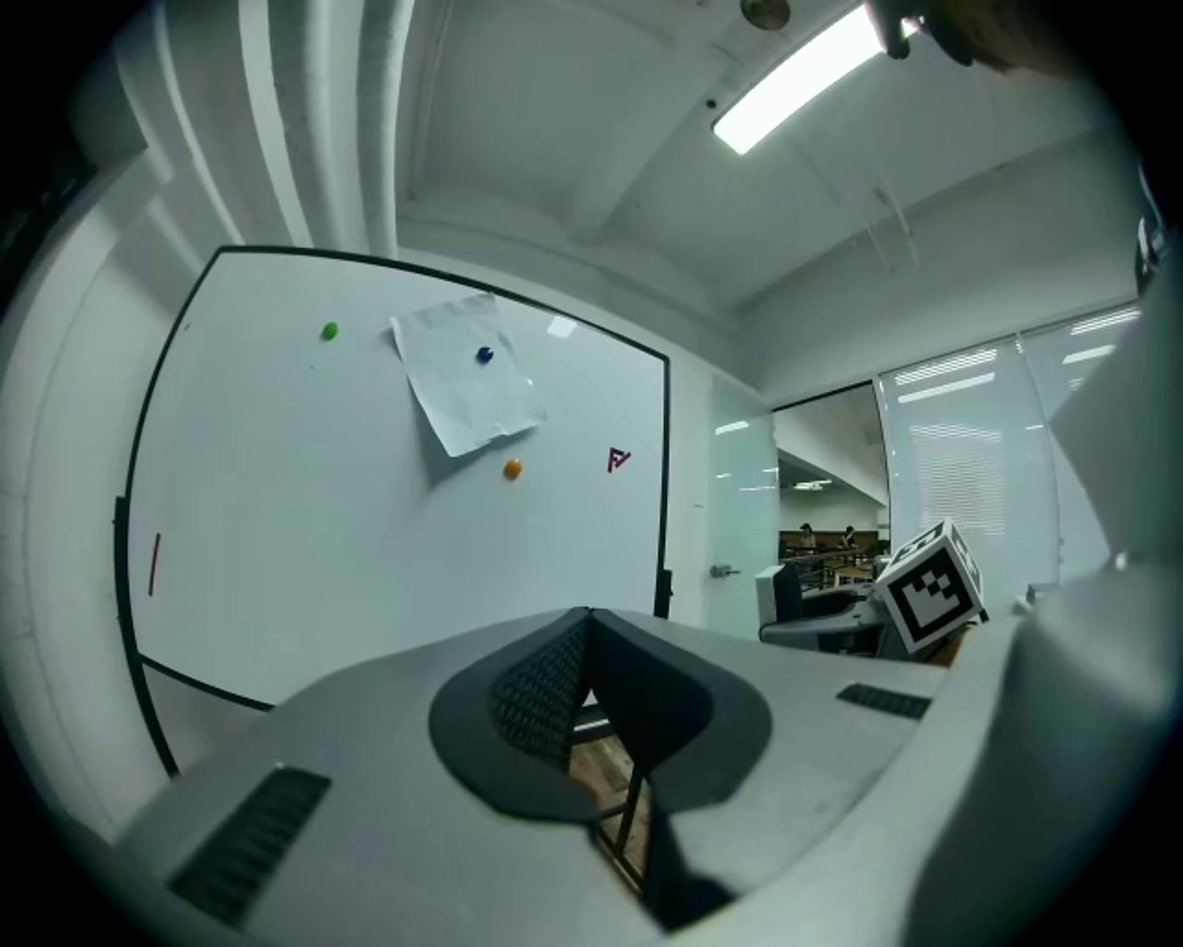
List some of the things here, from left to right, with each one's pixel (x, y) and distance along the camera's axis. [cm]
1. white paper sheet: [459, 359]; 47.9 cm
2. glass door: [743, 468]; 203.7 cm

